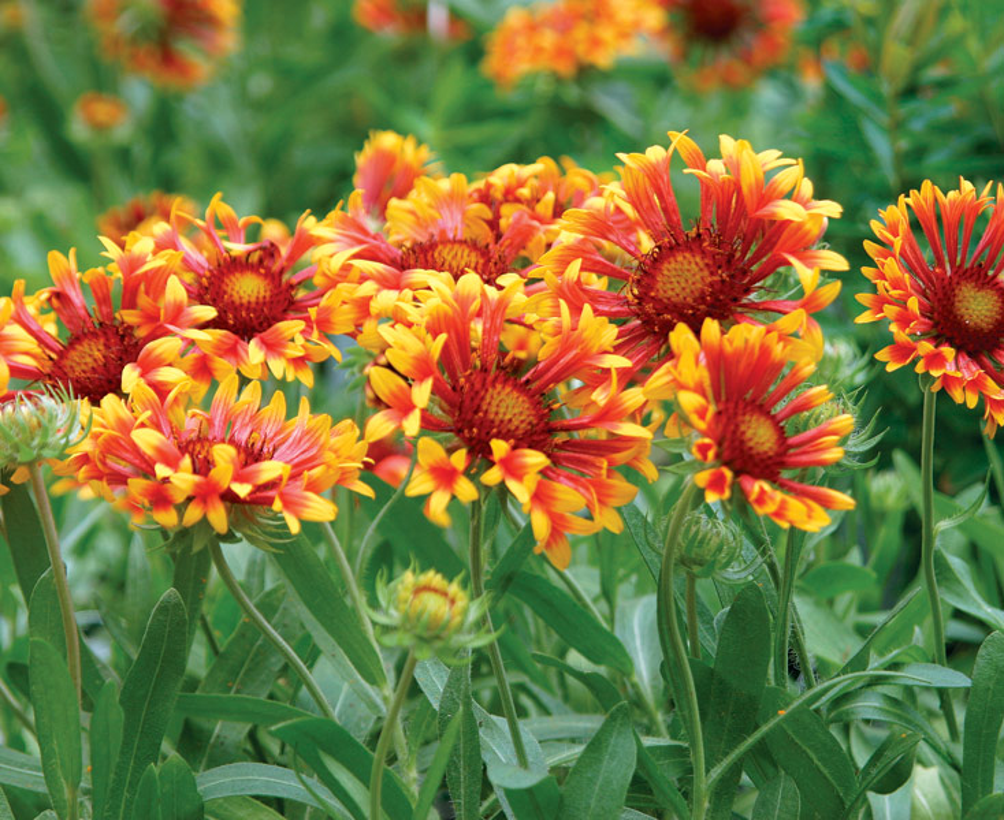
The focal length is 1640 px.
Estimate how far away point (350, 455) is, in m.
0.377
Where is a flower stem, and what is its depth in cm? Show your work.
Location: (929, 547)
Endpoints: (923, 380), (951, 738)
Span in pixels = √((951 − 923)² + (738 − 380)²) = 359 px
Actual span ≈ 8.8 cm
Distance from the camera = focal length × actual span / span in pixels = 1640 × 8.8 / 359 = 40.2 cm
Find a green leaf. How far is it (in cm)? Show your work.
Location: (241, 677)
Endpoints: (194, 768), (285, 589)
Span in pixels = √((285 − 194)² + (768 − 589)²) = 201 px
Actual span ≈ 5.3 cm
Distance from the camera = focal length × actual span / span in pixels = 1640 × 5.3 / 201 = 43.2 cm
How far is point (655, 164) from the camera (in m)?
0.397
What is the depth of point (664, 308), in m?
0.382
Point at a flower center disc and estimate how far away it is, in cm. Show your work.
Location: (687, 283)
Endpoints: (629, 301), (744, 265)
Span in pixels = √((744 − 629)² + (301 − 265)²) = 121 px
Actual span ≈ 2.8 cm
Distance from the camera = focal length × actual span / span in pixels = 1640 × 2.8 / 121 = 38.0 cm
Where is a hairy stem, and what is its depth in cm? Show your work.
Location: (58, 578)
Endpoints: (36, 463), (80, 704)
Span in pixels = √((80 − 36)² + (704 − 463)²) = 245 px
Actual span ≈ 5.7 cm
Distance from the camera = focal length × actual span / span in pixels = 1640 × 5.7 / 245 = 38.2 cm
